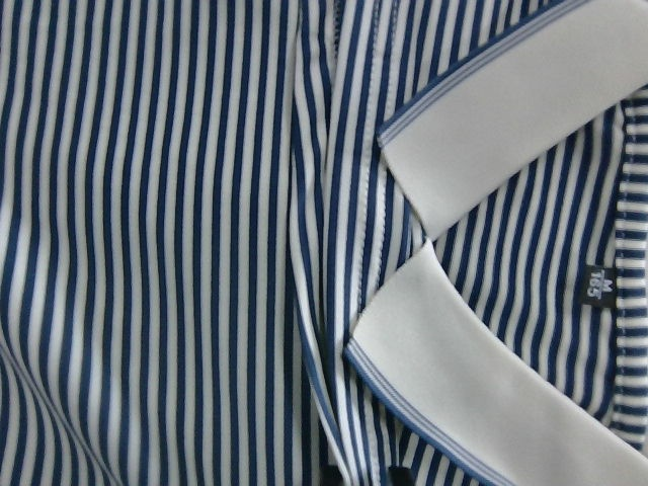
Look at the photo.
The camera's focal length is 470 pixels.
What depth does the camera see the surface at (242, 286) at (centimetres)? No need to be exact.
16 centimetres
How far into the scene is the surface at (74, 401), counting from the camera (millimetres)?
153 millimetres
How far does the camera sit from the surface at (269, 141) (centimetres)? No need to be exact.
16 centimetres
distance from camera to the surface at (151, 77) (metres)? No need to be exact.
0.16 metres
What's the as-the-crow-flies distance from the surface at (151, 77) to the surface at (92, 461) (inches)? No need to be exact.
5 inches
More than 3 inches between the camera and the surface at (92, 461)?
yes
